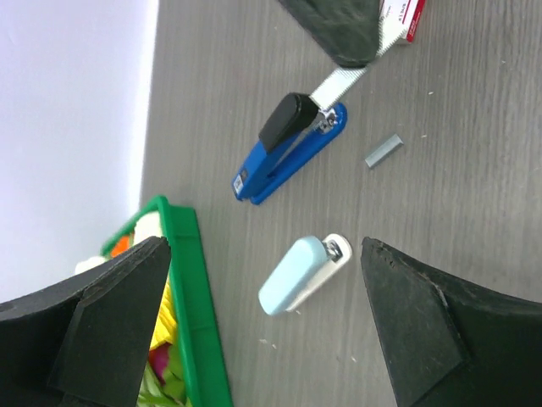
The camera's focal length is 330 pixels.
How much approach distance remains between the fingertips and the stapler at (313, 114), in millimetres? 168 millimetres.
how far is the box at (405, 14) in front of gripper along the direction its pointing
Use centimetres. 21.1 centimetres.
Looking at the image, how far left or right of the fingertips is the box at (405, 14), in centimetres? 11.5 centimetres right.
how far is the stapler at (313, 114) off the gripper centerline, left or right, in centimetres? 4.2 centimetres right.
